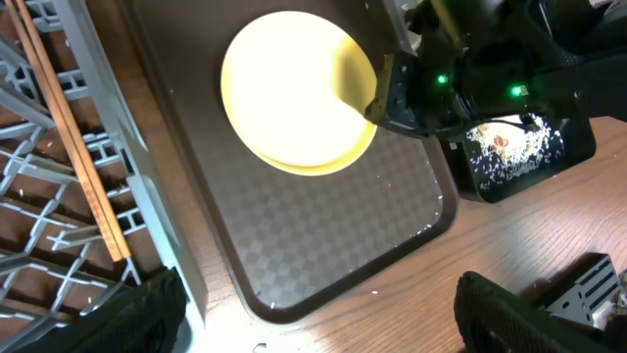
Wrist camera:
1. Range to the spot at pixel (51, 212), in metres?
0.264 metres.
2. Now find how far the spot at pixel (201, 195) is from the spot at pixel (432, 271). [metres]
0.300 metres.
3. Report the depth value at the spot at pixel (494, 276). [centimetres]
44.7 centimetres.
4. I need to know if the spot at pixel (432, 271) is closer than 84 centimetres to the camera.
Yes.
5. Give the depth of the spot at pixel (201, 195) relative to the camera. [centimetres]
31.7 centimetres.
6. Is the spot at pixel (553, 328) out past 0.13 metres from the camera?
No.
